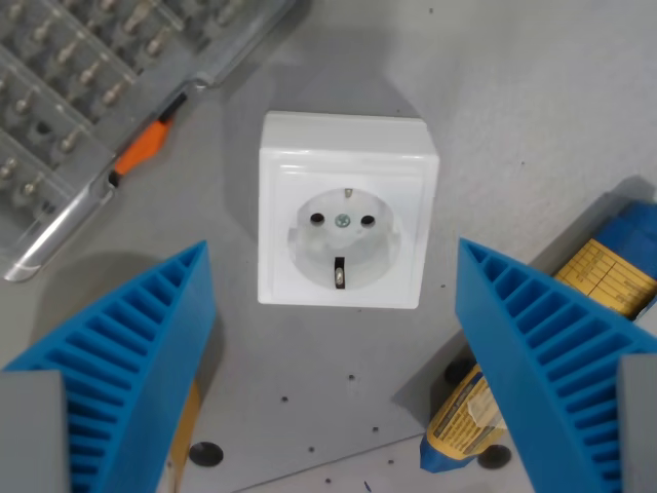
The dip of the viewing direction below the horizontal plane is 63°.
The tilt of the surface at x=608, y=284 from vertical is 42°.
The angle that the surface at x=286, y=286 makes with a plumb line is 86°.
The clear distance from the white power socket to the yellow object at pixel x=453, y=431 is 66 mm.
